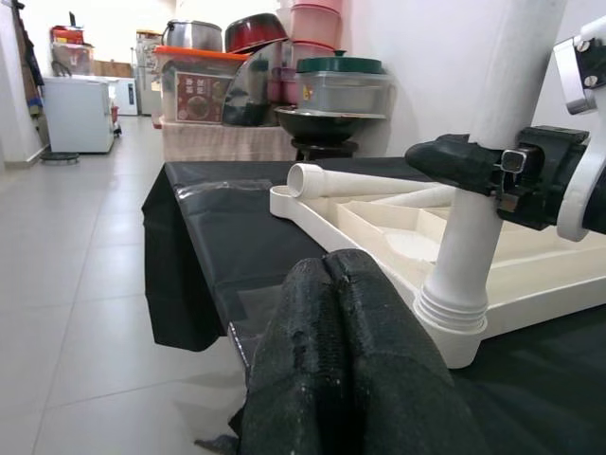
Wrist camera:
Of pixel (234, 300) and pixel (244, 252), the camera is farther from pixel (244, 252).
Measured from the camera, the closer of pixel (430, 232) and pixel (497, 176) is pixel (497, 176).
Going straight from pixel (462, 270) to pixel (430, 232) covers 258 mm.
